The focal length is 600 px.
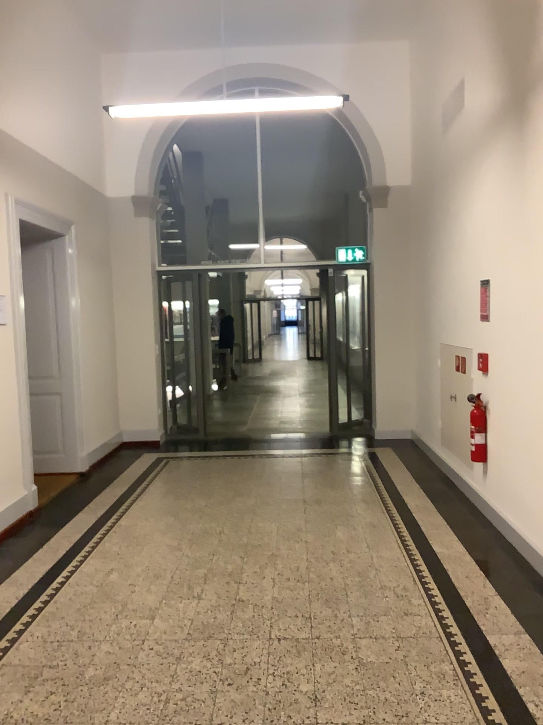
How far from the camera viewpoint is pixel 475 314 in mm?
4555

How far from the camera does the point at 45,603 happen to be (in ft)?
10.6

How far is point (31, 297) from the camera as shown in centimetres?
497

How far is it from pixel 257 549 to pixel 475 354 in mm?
2173

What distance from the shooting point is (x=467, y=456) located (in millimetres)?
4785

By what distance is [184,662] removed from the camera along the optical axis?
2676mm

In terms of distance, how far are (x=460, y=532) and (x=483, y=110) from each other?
2.89m

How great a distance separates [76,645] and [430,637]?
1.65 m

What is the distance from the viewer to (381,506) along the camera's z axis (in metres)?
4.68

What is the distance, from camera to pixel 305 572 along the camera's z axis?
3.55m

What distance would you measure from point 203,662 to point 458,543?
1963mm

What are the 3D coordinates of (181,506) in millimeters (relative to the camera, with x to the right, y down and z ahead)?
(-711, 1211, 4805)

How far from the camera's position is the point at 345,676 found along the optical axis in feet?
8.32

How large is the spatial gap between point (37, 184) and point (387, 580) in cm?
396

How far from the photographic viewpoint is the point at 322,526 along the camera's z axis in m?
4.30

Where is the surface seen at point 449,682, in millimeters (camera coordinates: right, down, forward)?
(735, 1342, 2475)

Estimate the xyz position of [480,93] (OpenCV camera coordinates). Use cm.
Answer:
(146, -180, 418)

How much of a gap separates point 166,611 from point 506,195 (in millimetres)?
3271
